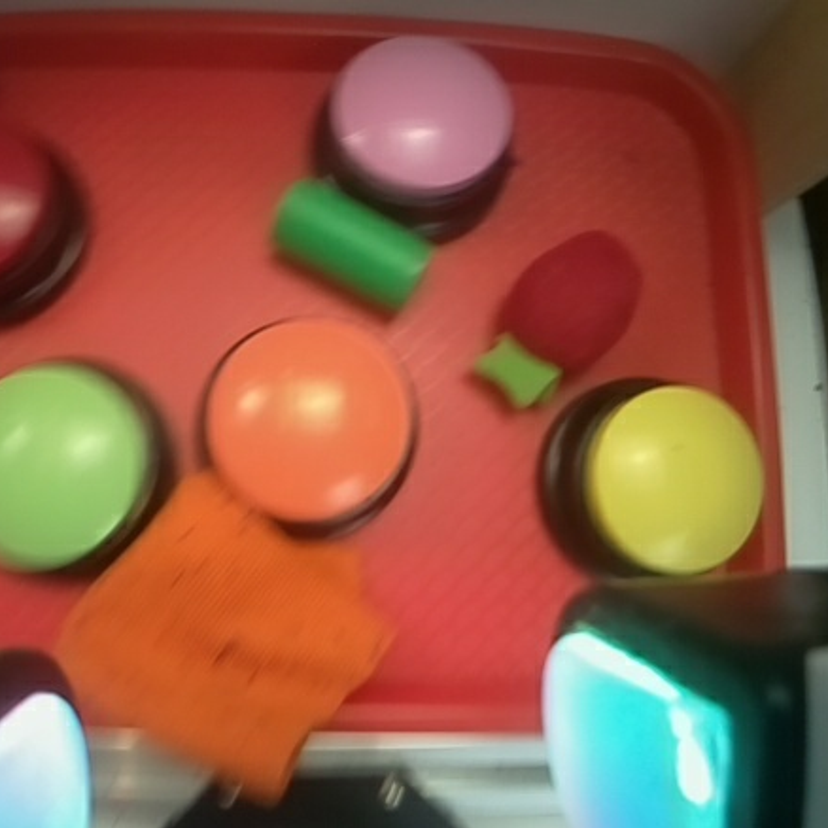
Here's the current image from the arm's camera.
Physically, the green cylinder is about 6.4 cm in length.
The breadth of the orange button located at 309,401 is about 7.7 cm.
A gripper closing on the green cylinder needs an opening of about 3.1 cm.
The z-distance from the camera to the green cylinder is 24.4 cm.
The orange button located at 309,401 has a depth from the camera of 23.3 cm.
